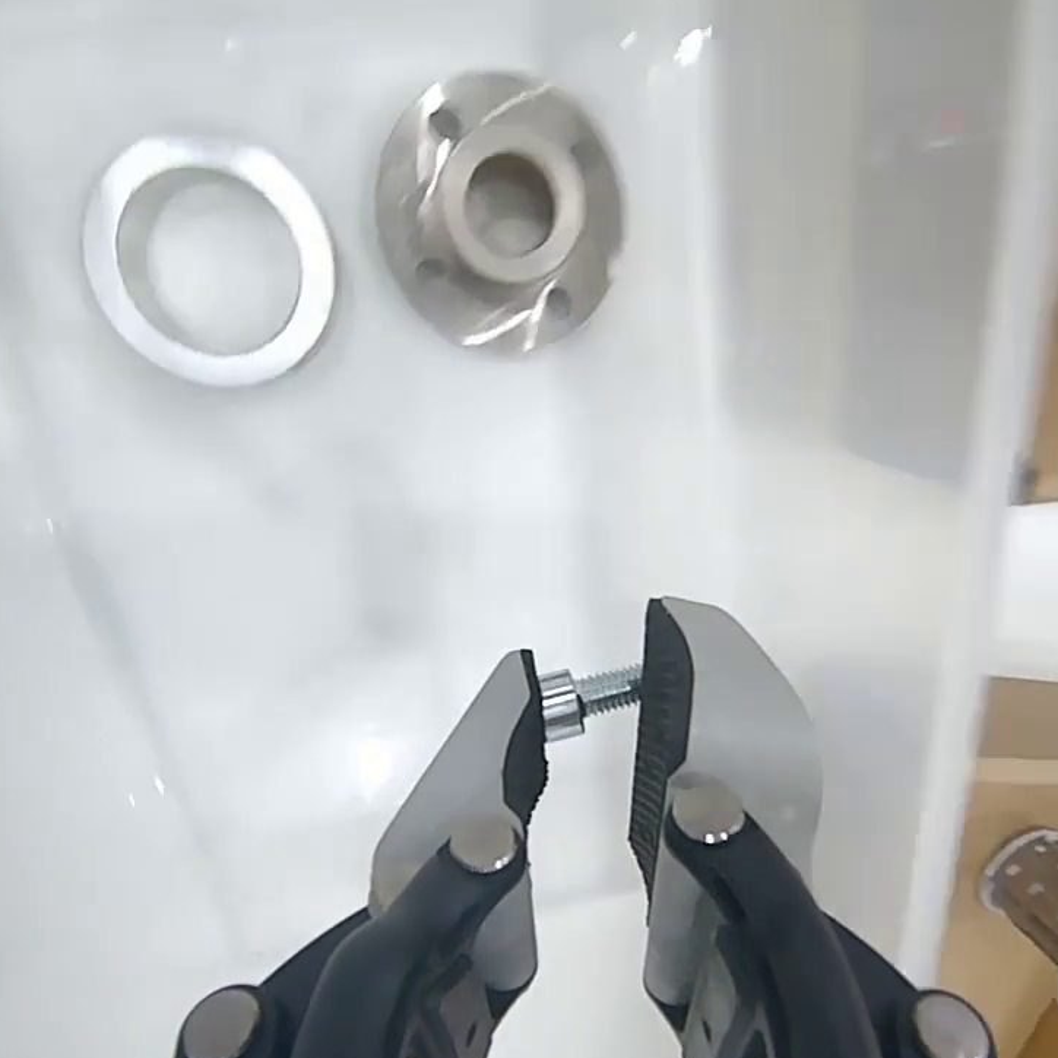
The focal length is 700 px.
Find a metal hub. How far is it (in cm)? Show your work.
Position in the image: (497, 181)
Edge pixels: (499, 73), (499, 351)
Size in the image = 351 - 73 = 278 px
Physical size ≈ 6.2 cm
Depth = focal length * physical size / size in the image = 700 * 6.2 / 278 = 15.6 cm
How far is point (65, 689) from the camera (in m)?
0.184
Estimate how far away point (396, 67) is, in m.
0.149
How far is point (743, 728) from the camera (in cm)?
9.9
